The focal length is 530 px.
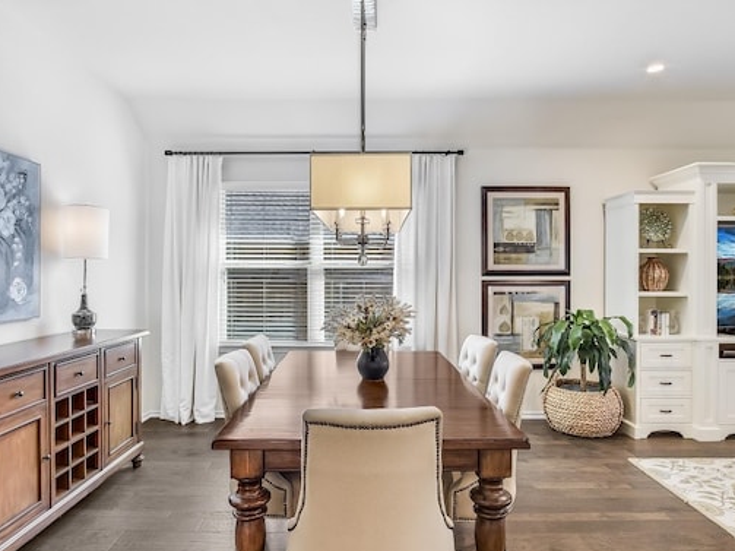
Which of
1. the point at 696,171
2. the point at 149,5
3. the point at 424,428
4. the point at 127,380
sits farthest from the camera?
the point at 696,171

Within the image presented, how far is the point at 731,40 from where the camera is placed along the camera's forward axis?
11.2 ft

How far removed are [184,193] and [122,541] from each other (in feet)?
9.74

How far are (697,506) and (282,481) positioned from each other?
2.45 m

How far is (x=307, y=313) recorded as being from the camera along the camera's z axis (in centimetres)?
501

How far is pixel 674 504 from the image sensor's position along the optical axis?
3136mm

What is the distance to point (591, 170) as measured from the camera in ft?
16.2

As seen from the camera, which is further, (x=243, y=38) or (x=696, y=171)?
(x=696, y=171)

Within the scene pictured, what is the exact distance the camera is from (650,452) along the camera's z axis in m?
4.06

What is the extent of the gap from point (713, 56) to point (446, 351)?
9.70 ft

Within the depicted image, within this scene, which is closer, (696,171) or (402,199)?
(402,199)

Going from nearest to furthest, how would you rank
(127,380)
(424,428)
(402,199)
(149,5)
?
1. (424,428)
2. (402,199)
3. (149,5)
4. (127,380)

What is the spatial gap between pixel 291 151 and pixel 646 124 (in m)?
3.18

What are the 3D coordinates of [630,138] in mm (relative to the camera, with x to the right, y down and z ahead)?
(2379, -1244, 4823)

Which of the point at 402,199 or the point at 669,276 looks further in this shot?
the point at 669,276

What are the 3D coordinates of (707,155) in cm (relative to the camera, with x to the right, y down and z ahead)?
(313, -110, 491)

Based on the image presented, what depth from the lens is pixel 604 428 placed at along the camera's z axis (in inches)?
170

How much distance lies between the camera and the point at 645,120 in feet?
15.4

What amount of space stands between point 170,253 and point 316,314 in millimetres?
1426

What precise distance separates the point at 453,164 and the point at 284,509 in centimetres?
339

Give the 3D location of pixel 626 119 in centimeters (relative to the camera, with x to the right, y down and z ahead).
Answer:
(227, -137, 467)

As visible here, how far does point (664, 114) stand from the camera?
4654mm

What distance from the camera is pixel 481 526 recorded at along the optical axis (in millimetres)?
1924
